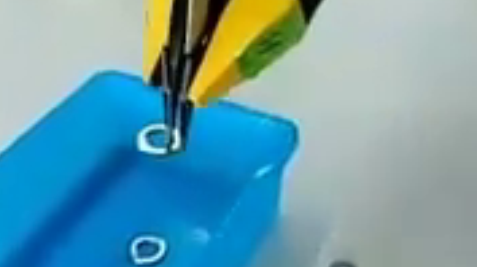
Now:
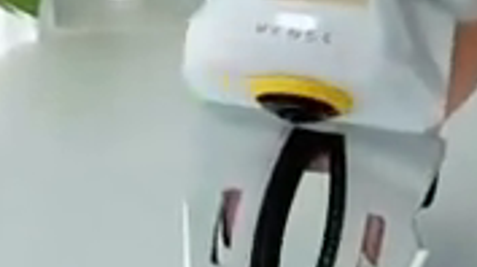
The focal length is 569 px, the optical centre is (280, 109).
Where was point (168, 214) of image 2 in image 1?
hidden
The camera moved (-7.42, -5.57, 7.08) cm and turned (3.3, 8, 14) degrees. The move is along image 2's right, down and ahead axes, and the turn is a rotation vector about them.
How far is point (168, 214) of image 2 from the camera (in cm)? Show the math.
In image 1: hidden, so can't triangulate
Depth ~ 34.9 cm
